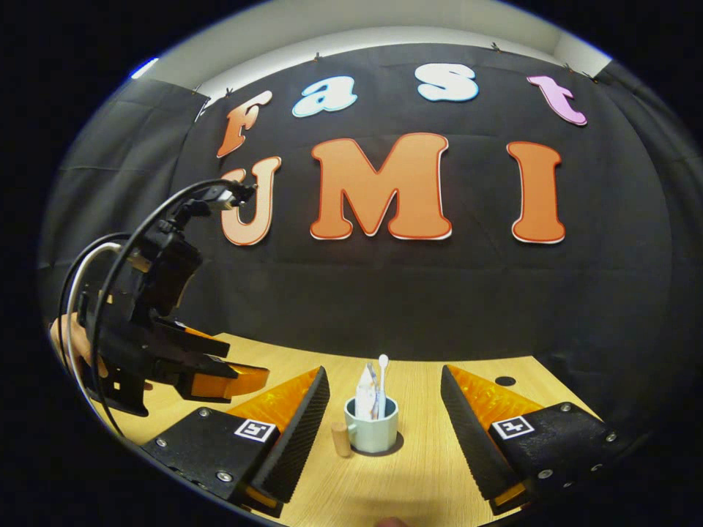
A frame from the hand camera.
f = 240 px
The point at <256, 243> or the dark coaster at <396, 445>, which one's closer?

dark coaster at <396, 445>

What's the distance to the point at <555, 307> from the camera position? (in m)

0.432

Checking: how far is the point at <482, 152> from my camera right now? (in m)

0.444

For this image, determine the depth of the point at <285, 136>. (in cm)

60.1

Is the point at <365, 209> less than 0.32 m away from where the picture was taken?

no

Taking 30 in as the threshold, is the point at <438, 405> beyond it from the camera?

no

